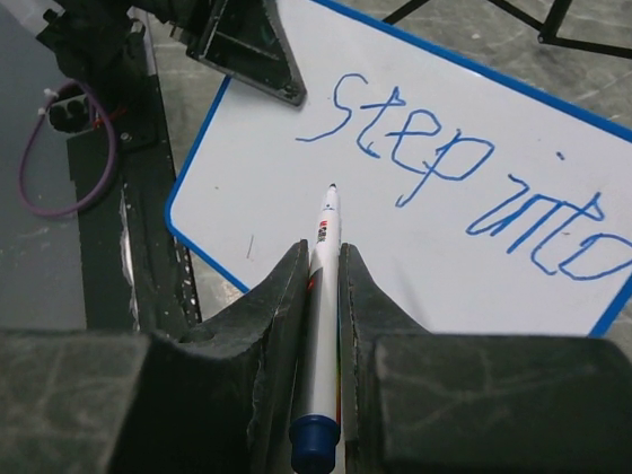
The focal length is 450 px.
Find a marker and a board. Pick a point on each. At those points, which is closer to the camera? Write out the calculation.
Marker: at (315, 406), depth ~ 8.8 cm
Board: at (506, 211), depth ~ 24.4 cm
Comparison: 8.8 < 24.4
Answer: marker
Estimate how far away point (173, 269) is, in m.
0.491
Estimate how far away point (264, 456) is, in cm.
7.0
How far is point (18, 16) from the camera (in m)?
0.447
